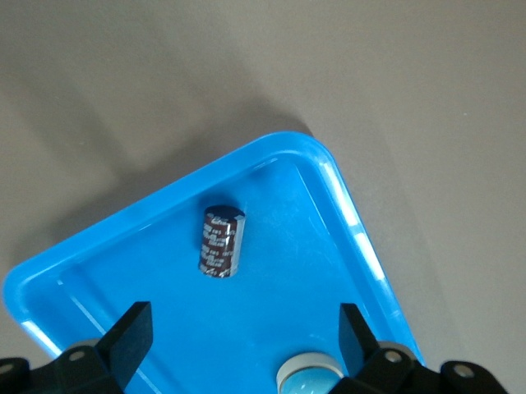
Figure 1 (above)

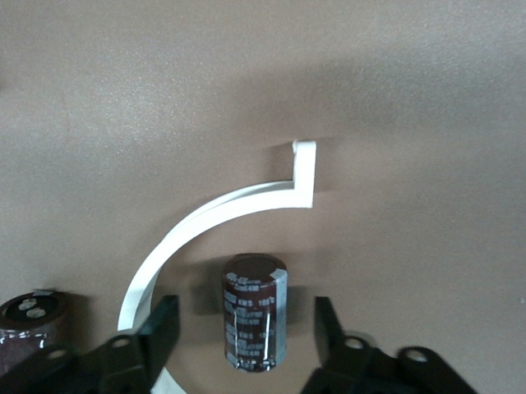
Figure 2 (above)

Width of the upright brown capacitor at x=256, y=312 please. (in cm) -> 2.7 cm
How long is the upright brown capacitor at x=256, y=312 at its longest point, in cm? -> 5.2 cm
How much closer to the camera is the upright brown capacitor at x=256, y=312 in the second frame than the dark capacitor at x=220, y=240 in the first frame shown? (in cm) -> 8.6 cm
